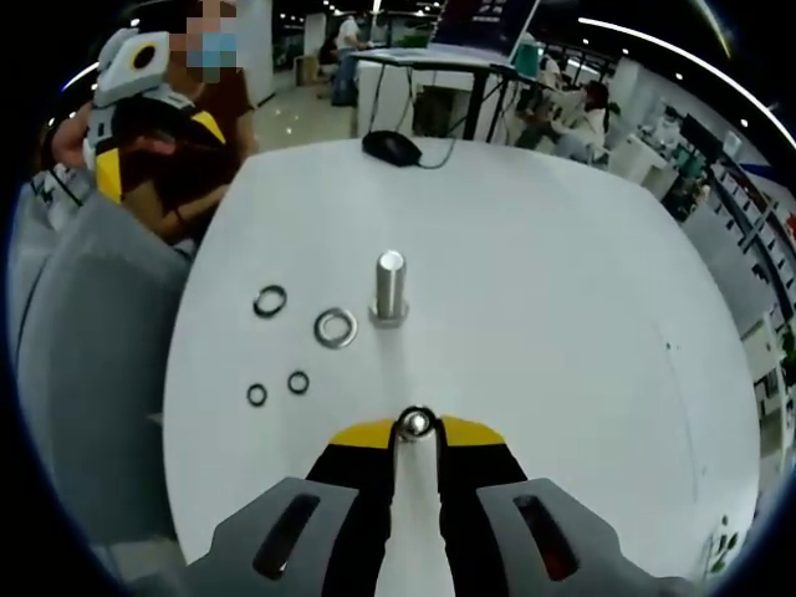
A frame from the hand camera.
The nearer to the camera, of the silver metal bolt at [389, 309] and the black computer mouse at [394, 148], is the silver metal bolt.
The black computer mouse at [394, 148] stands 3.4cm high.
